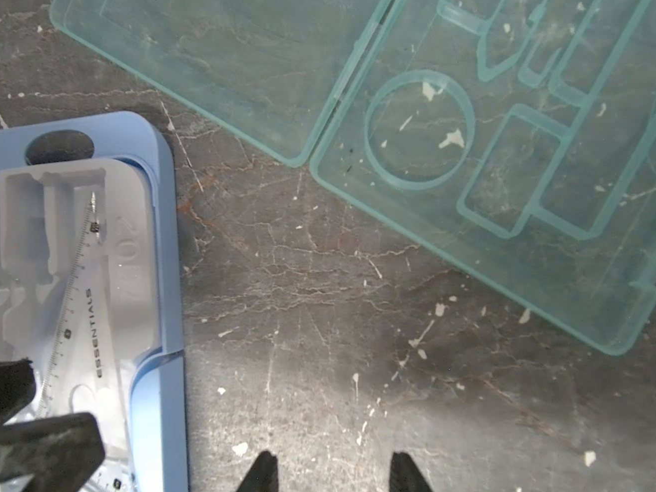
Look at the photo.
Input: what sideways move puts the gripper in line with the ruler at (80, 377)? Give it in mm.
Output: 118mm to the left
Input: How far away along the pointing direction is the ruler at (80, 377) from the gripper fingertips? Give it in mm.
Output: ~54mm
